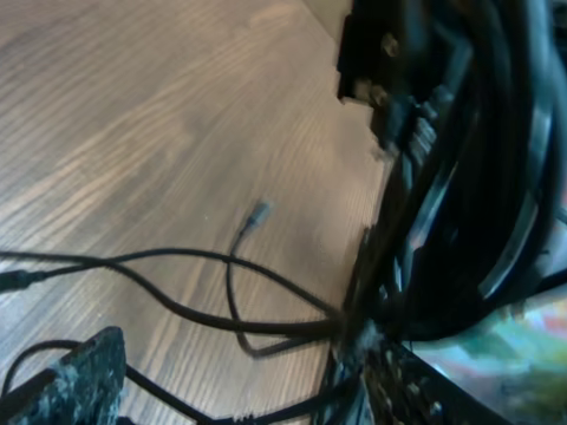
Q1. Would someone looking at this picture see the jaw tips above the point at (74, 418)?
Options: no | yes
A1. yes

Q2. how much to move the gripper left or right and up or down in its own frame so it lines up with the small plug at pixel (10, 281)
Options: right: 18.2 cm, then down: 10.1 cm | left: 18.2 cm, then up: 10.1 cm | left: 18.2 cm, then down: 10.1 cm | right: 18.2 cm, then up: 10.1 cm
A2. left: 18.2 cm, then down: 10.1 cm

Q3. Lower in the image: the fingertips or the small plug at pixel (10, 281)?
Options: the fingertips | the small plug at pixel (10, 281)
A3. the fingertips

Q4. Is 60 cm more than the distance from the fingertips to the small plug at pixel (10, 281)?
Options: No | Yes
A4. Yes

